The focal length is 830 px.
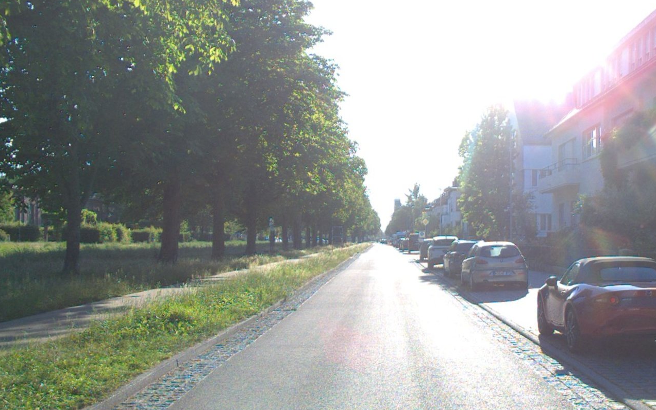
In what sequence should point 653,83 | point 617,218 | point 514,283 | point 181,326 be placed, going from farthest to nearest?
1. point 653,83
2. point 617,218
3. point 514,283
4. point 181,326

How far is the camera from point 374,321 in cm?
1522

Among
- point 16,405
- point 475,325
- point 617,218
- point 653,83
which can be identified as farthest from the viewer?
point 653,83

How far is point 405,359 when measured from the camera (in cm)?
1037

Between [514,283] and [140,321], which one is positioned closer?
[140,321]

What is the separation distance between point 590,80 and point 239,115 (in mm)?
20641

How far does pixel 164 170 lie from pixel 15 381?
18.3 metres

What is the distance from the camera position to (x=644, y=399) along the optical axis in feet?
25.3

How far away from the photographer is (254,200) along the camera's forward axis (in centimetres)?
5297

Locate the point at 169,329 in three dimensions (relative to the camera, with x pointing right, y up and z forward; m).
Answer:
(-2.39, -1.80, 12.78)

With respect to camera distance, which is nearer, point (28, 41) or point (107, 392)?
point (107, 392)

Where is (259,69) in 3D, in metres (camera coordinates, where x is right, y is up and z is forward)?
(-2.35, 4.48, 29.41)

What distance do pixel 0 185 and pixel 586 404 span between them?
1868 centimetres

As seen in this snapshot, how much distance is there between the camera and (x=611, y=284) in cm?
1069

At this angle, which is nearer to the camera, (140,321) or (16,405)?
(16,405)

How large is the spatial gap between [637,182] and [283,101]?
539 inches

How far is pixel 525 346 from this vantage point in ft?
38.7

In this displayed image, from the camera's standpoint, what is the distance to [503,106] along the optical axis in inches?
2244

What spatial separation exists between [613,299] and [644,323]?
509mm

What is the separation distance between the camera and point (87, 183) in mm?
28990

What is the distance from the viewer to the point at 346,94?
1209 inches

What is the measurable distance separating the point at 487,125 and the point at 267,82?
31.3m

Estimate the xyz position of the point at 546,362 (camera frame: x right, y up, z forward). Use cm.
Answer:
(274, -189, 1020)
